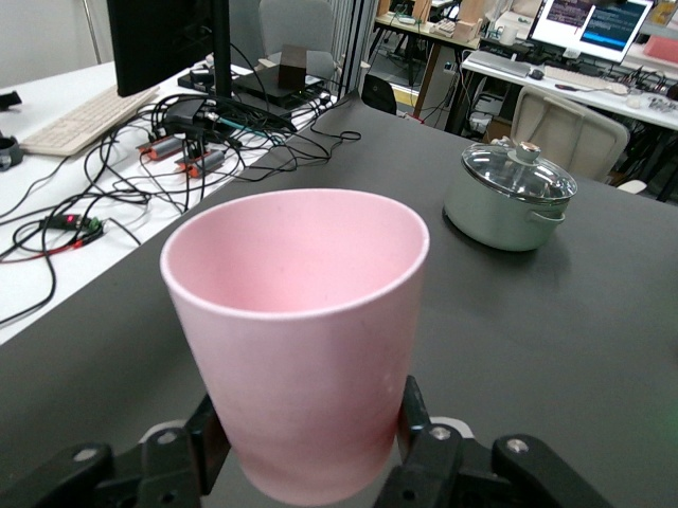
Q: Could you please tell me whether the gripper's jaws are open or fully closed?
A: Open, around a pink cup.
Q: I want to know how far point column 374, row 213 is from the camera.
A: About 132 millimeters
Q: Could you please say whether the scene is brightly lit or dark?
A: It is brightly lit.
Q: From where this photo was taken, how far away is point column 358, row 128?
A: About 1212 millimeters
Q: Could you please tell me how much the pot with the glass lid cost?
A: Sorry, the photo can't tell its price.
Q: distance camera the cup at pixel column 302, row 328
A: About 79 millimeters
